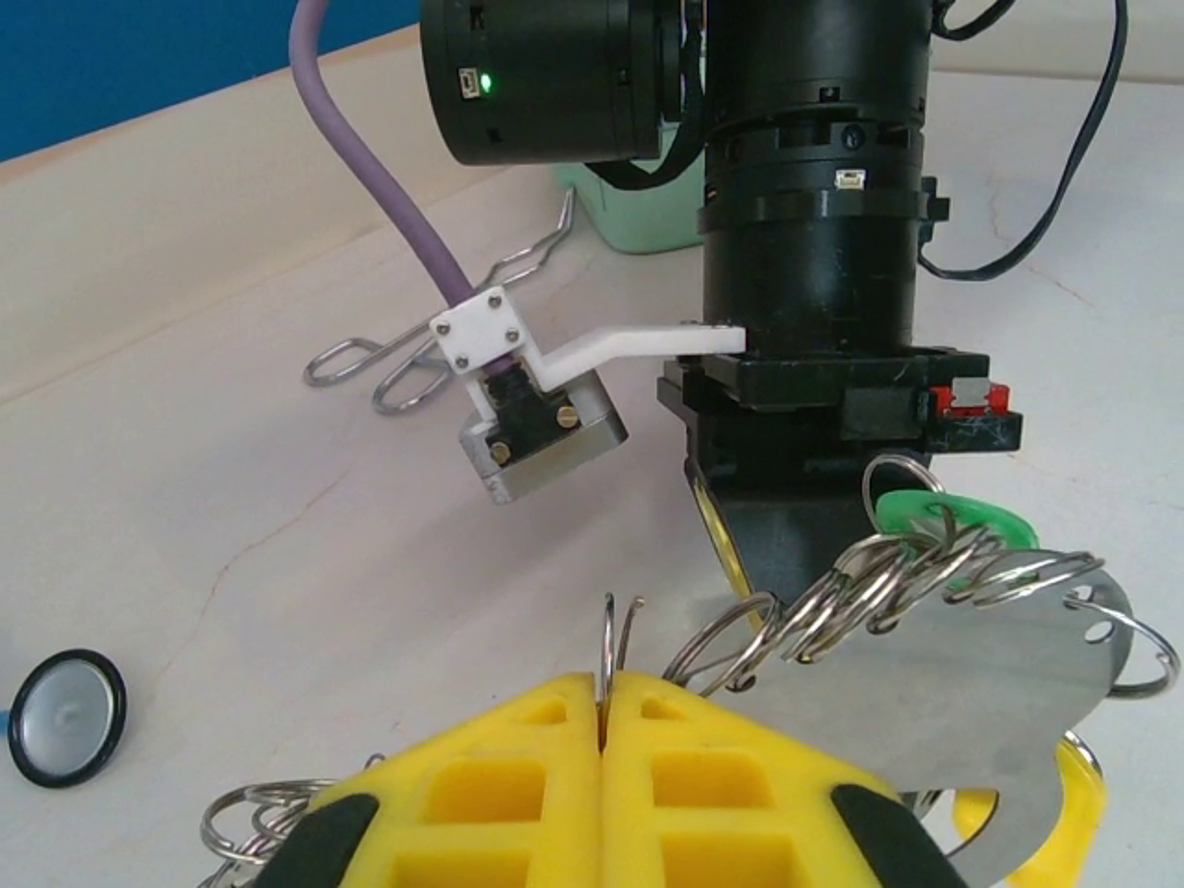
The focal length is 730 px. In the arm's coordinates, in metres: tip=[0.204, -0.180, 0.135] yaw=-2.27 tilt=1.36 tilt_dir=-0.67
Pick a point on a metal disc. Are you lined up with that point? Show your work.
Metal disc: at (67, 716)
Spot straight below the gripper: below the image
Gap right in the image ≈ -0.212 m
Gap up in the image ≈ 0.089 m
Image right, in the arm's axes = (cos(yaw), sin(yaw)) = (cos(-2.27), sin(-2.27)) = (-0.644, -0.765)
Image up, in the arm's axes = (-sin(yaw), cos(yaw)) = (0.765, -0.644)
Move = gap right · image right + gap up · image up = -0.212 · (-0.644, -0.765) + 0.089 · (0.765, -0.644) = (0.205, 0.105) m
Target = tip + move = (0.204, -0.180) + (0.205, 0.105) = (0.409, -0.075) m
Length of the move = √(0.205² + 0.105²) = 0.230 m
Lined up (within 0.02 m)? 0.230 ≥ 0.02, so no
